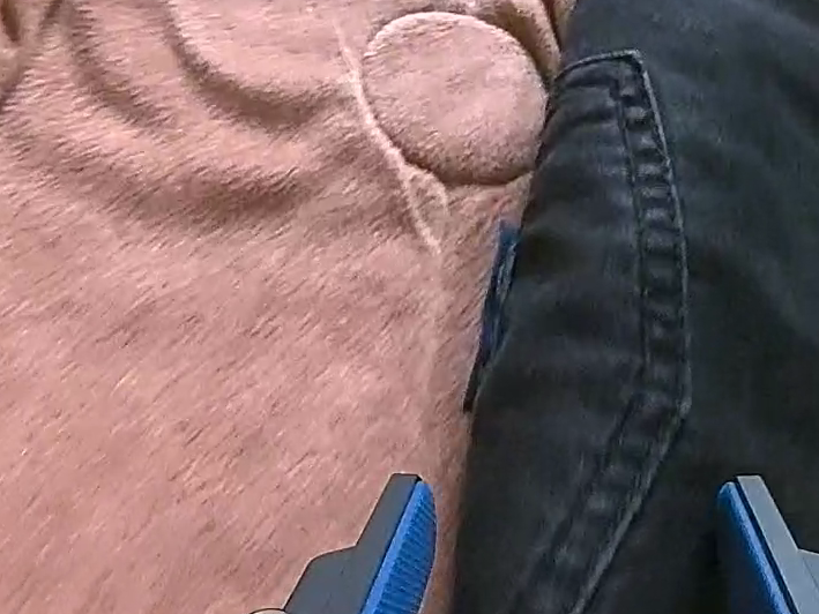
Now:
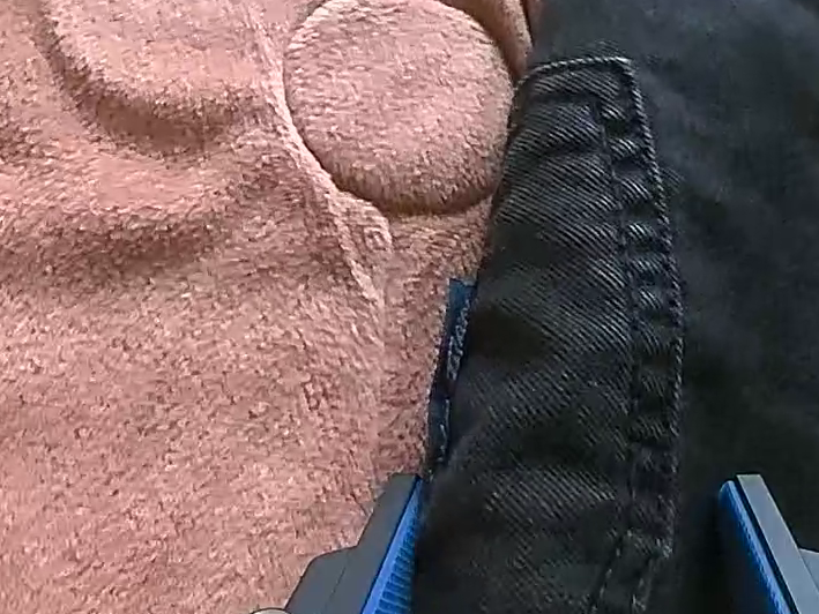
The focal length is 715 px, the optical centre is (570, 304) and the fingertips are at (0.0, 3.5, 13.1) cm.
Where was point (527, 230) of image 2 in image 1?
[555, 197]
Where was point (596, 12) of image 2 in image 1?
[614, 20]
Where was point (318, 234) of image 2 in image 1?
[390, 195]
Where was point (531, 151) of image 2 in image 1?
[561, 124]
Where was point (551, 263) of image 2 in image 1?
[576, 232]
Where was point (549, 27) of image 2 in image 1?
[574, 35]
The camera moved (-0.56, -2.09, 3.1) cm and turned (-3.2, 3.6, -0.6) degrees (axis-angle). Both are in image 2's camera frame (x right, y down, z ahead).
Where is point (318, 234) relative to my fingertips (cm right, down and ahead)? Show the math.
In image 1: (390, 195)
Lens distortion: small
With the camera's turn undone = (390, 195) rotated by (3.2, -3.6, 0.6) degrees = (341, 149)
Parallax in y = 149 - 234 = -85 px
Pixels from centre = 149 - 304 = -155 px
Depth = (focal length × move down - pixels from centre × move ahead) / parallax = (715 × (-2.09) - (-155) × 3.1) / (-85) = (-1494.35 - (-480.5)) / (-85) = -1013.85 / (-85) = 11.9 cm
Right of the camera ≈ -4.4 cm
Down from the camera ≈ -1.2 cm
Offset = (right, down, depth) - fingertips = (-4.4, -1.2, 11.9) - (0.0, 3.5, 13.1) = (-4.4, -4.7, -1.2) cm
Between the fingers? no
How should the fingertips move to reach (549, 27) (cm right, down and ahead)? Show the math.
In image 1: (574, 35)
Lens distortion: small
With the camera's turn undone = (574, 35) rotated by (3.2, -3.6, 0.6) degrees = (532, -12)
Parallax in y = -12 - 27 = -39 px
Pixels from centre = -12 - 304 = -316 px
Depth = (focal length × move down - pixels from centre × move ahead) / parallax = (715 × (-2.09) - (-316) × 3.1) / (-39) = (-1494.35 - (-979.6)) / (-39) = -514.75 / (-39) = 13.2 cm
Right of the camera ≈ -0.4 cm
Down from the camera ≈ -5.4 cm
Offset = (right, down, depth) - fingertips = (-0.4, -5.4, 13.2) - (0.0, 3.5, 13.1) = (-0.4, -8.9, 0.1) cm
Between the fingers? no
